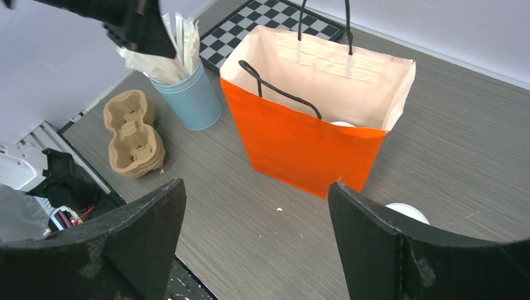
What direction, left or right, puts the gripper in line with the bag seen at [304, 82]?
1) left
2) right
2
Camera distance of the bag?
1) 72.8 centimeters
2) 42.9 centimeters
2
